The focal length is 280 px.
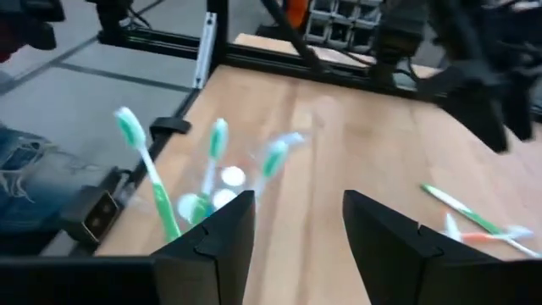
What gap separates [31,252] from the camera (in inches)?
21.54

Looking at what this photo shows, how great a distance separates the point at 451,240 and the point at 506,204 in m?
0.465

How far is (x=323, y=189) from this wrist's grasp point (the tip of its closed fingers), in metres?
0.291

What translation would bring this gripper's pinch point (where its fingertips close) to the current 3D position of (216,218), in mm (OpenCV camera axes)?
(-27, 0, -30)

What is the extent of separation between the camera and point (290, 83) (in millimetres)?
589

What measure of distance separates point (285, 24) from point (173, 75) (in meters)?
1.723

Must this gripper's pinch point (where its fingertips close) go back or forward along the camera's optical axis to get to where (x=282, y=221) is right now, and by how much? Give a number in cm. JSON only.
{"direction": "forward", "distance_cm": 23.8}

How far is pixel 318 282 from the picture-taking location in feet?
0.979

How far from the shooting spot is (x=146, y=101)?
5.878 ft

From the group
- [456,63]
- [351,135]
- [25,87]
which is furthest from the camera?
[25,87]

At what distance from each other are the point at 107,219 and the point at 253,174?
0.612 ft

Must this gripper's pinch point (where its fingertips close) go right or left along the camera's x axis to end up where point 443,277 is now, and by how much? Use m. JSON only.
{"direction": "right", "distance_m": 0.023}

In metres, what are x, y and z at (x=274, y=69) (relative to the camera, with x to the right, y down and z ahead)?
(0.005, -0.184, 0.603)

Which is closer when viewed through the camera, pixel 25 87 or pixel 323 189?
pixel 323 189

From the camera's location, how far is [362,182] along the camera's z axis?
40.9 centimetres

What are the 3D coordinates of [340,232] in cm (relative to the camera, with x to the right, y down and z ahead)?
(8.6, 9.9, 34.5)

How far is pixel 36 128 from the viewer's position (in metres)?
1.521

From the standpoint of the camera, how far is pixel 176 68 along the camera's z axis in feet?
6.938

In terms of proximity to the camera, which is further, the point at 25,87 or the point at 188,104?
the point at 25,87

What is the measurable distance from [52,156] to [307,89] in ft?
2.021

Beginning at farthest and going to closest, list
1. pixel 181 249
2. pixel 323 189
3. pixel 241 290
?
pixel 323 189 > pixel 241 290 > pixel 181 249

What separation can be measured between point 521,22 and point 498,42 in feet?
0.079

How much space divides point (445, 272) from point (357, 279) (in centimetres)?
28.6

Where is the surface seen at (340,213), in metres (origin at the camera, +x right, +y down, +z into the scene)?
(0.090, 0.080, 0.365)

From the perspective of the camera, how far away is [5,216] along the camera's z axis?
553 mm

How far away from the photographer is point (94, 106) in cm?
170.4
